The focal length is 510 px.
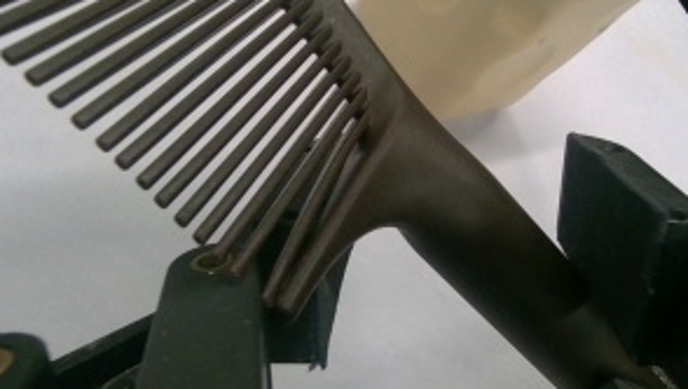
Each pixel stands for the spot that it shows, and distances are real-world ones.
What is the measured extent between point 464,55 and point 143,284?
0.14 m

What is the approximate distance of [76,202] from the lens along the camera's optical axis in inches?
6.62

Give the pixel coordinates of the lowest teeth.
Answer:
(321, 221)

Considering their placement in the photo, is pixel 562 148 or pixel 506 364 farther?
pixel 562 148

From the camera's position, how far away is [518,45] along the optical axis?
0.605ft

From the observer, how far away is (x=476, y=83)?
208 millimetres

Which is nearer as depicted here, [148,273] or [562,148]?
[148,273]

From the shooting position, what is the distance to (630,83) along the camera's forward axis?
1.146ft

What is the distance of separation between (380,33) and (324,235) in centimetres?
18.4

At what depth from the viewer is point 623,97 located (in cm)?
33.7

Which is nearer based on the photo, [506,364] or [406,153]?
[406,153]

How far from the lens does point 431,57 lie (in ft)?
0.68

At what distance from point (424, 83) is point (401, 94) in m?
0.15

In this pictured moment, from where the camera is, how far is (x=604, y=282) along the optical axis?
84 millimetres

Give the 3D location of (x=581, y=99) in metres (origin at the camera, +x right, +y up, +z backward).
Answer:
(0.155, 0.062, -0.313)

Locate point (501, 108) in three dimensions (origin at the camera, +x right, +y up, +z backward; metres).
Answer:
(0.089, 0.048, -0.275)

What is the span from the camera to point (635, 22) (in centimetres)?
39.3

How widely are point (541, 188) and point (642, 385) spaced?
0.625 feet
